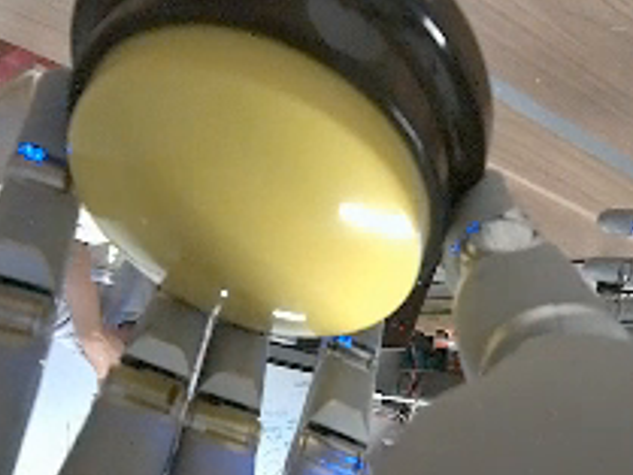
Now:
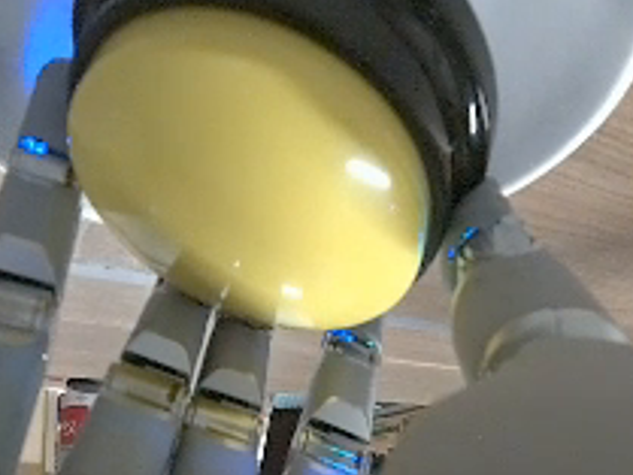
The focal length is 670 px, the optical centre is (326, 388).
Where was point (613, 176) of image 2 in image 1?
out of view
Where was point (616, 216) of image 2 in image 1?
out of view
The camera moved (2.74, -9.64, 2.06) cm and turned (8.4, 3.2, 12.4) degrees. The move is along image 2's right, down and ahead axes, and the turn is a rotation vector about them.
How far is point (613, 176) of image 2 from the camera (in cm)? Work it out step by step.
Match in image 1: out of view, so can't triangulate
Depth ≈ 30.9 cm
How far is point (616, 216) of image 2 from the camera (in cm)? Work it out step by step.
Match in image 1: out of view, so can't triangulate
Depth ≈ 35.1 cm
